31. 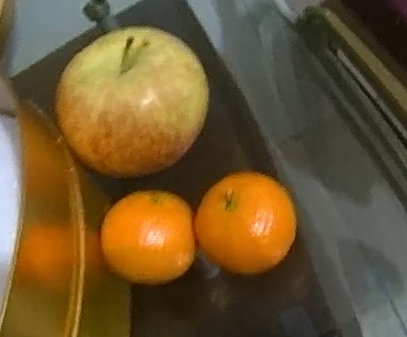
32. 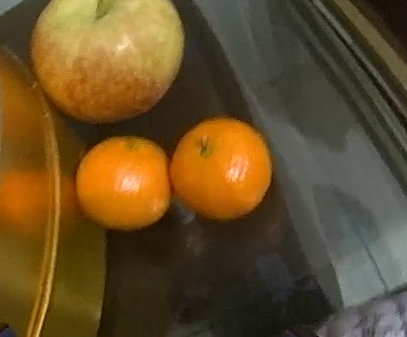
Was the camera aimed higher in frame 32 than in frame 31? No
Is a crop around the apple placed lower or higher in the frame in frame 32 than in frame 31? Higher
